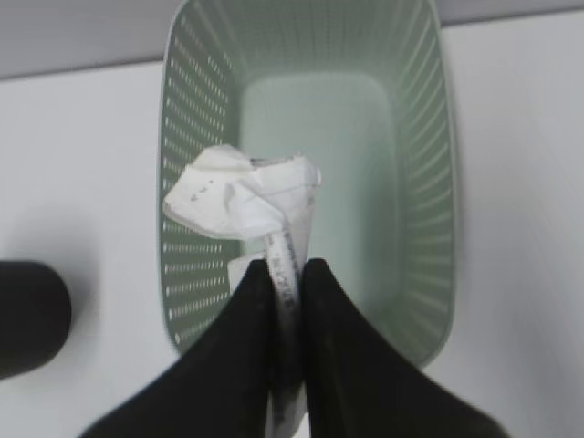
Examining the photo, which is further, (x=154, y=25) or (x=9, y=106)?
(x=9, y=106)

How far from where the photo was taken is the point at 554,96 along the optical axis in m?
0.301

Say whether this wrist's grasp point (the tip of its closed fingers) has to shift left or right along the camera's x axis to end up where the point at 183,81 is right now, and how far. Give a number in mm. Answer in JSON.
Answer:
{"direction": "left", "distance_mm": 64}

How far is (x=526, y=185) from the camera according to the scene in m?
0.297

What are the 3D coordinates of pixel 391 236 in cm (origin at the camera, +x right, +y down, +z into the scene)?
(6.7, 2.4, 30.9)

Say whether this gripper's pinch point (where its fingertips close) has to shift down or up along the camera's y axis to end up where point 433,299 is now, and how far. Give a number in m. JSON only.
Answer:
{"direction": "down", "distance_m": 0.029}

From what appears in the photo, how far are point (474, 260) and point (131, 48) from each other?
0.284 m

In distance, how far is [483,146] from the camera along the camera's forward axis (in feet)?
0.994

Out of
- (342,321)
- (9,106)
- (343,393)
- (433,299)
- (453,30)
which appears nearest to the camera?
(343,393)

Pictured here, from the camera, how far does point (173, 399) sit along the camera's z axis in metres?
0.063

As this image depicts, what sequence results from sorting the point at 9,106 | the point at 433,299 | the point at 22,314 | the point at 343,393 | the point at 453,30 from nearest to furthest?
the point at 343,393 < the point at 433,299 < the point at 22,314 < the point at 453,30 < the point at 9,106

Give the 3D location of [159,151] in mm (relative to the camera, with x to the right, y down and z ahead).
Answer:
(-72, -27, 240)

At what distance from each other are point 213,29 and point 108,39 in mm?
87

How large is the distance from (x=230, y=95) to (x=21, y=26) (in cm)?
13.9

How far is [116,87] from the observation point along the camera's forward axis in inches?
13.57

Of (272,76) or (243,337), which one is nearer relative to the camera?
(243,337)

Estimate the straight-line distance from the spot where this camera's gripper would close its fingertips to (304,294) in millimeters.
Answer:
18

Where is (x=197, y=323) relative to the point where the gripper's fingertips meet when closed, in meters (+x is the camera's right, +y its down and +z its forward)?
(-0.055, 0.046, 0.142)

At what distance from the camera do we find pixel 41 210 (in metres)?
0.334

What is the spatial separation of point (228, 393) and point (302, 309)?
43 millimetres

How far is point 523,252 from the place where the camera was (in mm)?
293

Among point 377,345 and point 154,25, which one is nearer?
point 377,345

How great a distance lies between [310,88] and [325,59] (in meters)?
0.023

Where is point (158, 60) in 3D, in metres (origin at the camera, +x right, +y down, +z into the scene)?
(-0.105, -0.110, 0.350)

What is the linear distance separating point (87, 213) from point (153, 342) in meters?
0.106

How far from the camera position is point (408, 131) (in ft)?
0.984

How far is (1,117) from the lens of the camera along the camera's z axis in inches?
13.77
